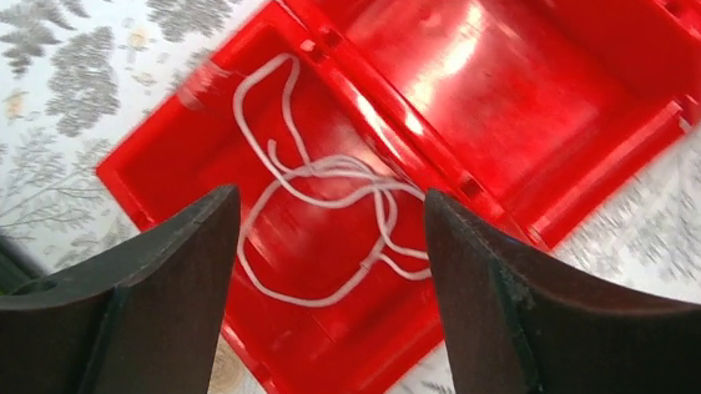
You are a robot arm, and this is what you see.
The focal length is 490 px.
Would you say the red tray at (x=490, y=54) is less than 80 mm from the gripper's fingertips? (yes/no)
no
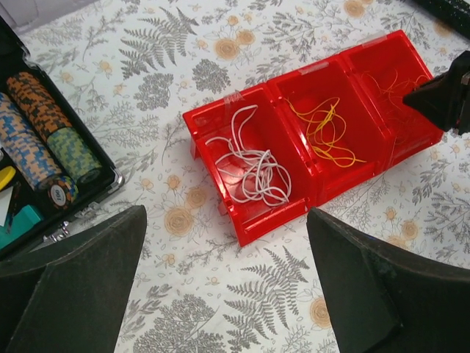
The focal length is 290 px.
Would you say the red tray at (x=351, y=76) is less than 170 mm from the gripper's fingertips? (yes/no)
no
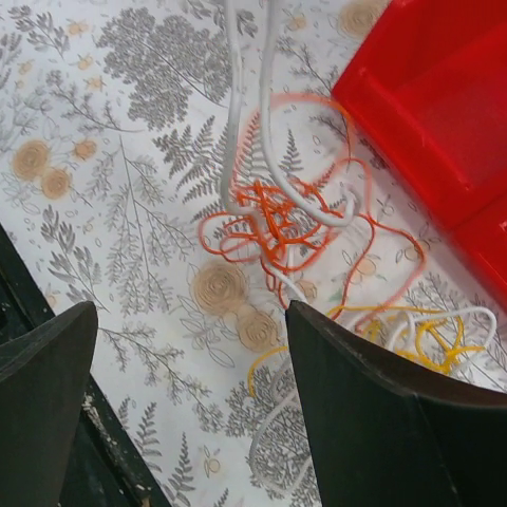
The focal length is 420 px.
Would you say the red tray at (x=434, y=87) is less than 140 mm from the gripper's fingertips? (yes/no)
no
